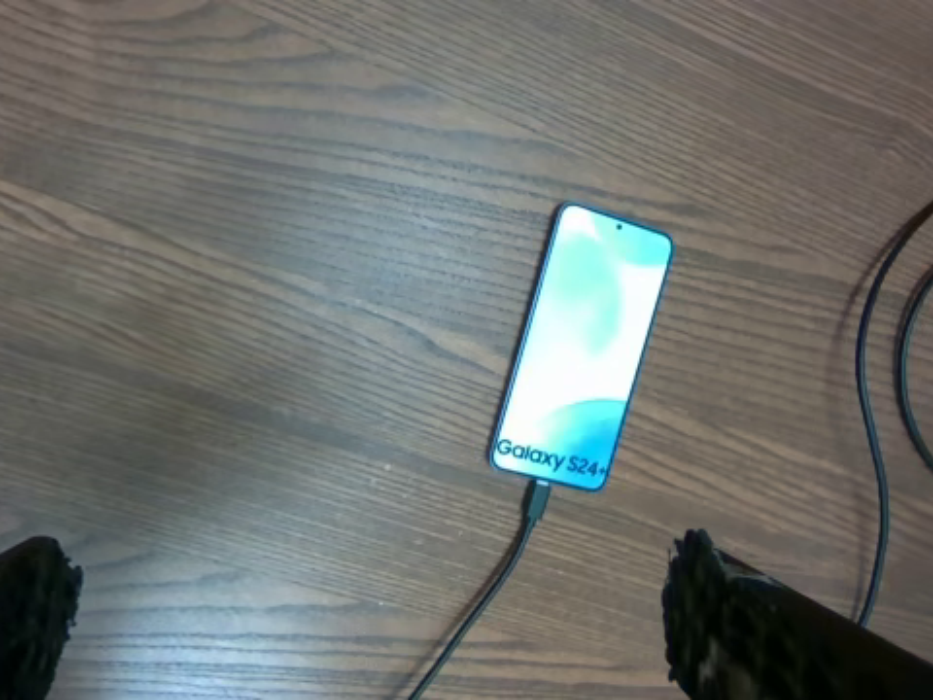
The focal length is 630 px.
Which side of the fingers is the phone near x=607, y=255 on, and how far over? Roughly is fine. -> Right by 131 millimeters
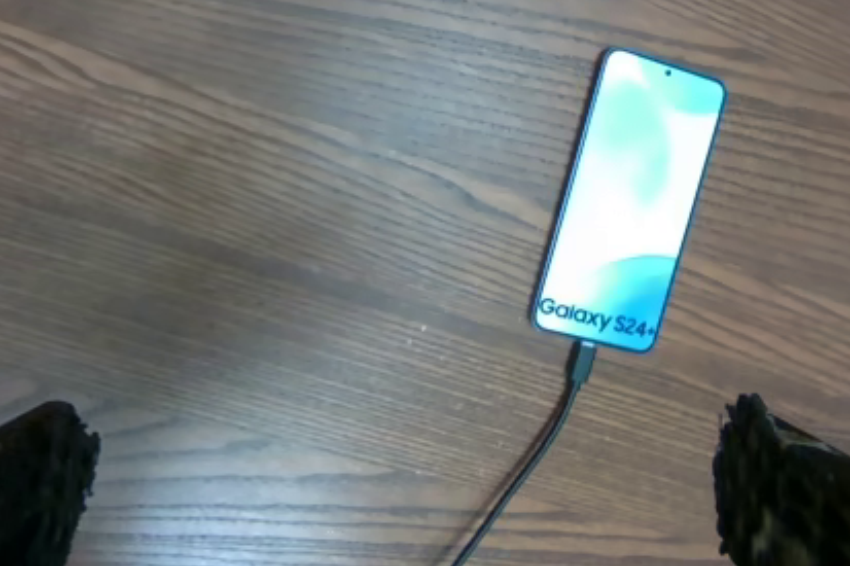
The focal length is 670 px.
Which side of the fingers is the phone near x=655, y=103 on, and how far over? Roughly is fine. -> Right by 131 millimeters
